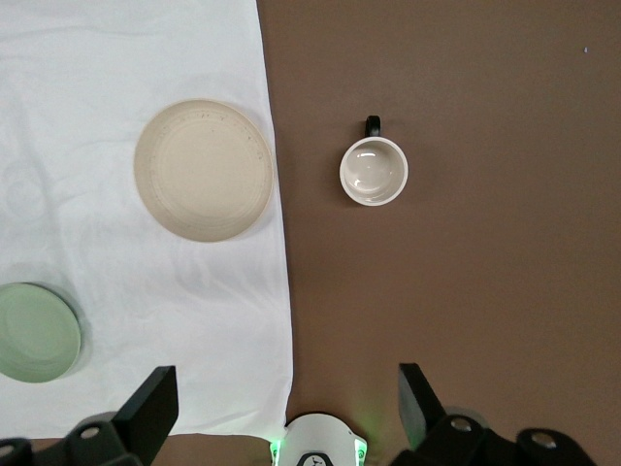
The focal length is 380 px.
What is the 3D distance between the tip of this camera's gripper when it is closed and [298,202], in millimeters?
469

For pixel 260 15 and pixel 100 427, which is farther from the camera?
pixel 260 15

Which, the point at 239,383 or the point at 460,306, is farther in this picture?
the point at 239,383

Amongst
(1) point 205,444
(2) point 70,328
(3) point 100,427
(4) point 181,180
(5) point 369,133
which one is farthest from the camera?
(1) point 205,444

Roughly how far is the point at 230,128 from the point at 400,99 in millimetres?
267

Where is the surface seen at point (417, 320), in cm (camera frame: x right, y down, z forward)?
(18.3, 15.1, 65.4)

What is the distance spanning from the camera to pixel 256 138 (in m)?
0.588

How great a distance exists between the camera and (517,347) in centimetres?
65.4

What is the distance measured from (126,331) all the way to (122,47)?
1.581 feet

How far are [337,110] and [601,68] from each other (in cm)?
39.0

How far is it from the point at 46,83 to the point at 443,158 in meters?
0.644

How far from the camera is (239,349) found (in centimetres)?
67.8

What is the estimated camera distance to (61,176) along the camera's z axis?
625 millimetres

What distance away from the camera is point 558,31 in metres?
0.538

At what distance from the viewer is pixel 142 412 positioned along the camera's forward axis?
11.8cm

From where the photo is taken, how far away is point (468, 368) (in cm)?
67.0

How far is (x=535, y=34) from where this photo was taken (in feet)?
1.772

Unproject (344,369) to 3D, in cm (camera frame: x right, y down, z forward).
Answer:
(5.8, 24.6, 68.4)

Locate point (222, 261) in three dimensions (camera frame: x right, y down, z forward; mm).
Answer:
(-154, 46, 643)

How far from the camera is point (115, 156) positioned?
0.614m

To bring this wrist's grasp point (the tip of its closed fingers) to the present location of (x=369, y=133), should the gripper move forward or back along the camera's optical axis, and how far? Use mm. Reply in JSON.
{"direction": "forward", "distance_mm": 392}

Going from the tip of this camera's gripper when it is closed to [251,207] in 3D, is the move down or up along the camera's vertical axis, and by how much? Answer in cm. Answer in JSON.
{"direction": "up", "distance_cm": 10.4}

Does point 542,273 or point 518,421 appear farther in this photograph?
point 518,421

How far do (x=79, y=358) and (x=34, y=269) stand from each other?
184mm

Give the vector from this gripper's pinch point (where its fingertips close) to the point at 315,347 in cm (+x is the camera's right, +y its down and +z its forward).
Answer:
(1.6, 14.3, 51.3)

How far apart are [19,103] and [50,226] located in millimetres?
204

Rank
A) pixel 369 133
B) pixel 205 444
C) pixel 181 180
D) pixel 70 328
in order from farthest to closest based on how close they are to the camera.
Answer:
pixel 205 444 > pixel 70 328 > pixel 181 180 > pixel 369 133
